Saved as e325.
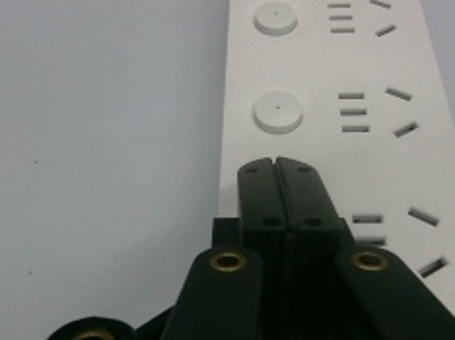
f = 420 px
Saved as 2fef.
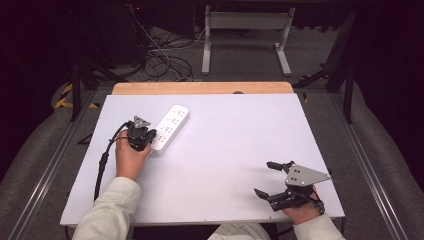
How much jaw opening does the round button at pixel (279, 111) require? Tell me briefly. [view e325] I'd estimate 1.6 cm.
